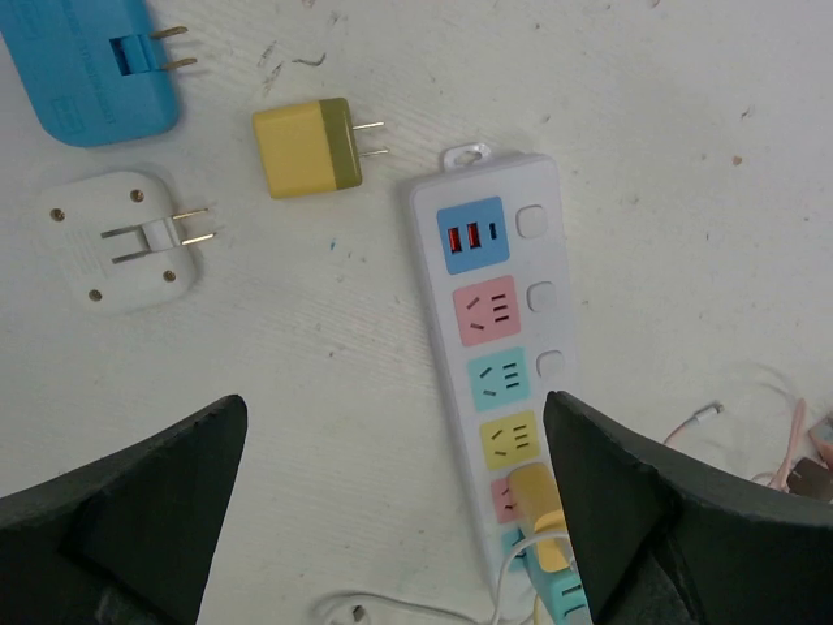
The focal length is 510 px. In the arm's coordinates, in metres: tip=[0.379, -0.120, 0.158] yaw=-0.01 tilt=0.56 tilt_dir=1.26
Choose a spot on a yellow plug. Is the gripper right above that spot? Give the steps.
Yellow plug: at (534, 500)
Going straight down, the gripper lands at: (358, 283)
Error right in the picture ≈ 0.090 m
Error up in the picture ≈ -0.115 m
Picture right, in the arm's axes = (cos(yaw), sin(yaw)) = (cos(-0.01), sin(-0.01)) = (1.000, -0.010)
Picture up, in the arm's axes = (-sin(yaw), cos(yaw)) = (0.010, 1.000)
Move = error right × picture right + error up × picture up = 0.090 × (1.000, -0.010) + (-0.115) × (0.010, 1.000) = (0.089, -0.116) m
Goal = tip + move = (0.379, -0.120) + (0.089, -0.116) = (0.468, -0.236) m
Distance to move = √(0.089² + (-0.116)²) = 0.146 m
Lined up (within 0.02 m)? 0.146 ≥ 0.02, so no
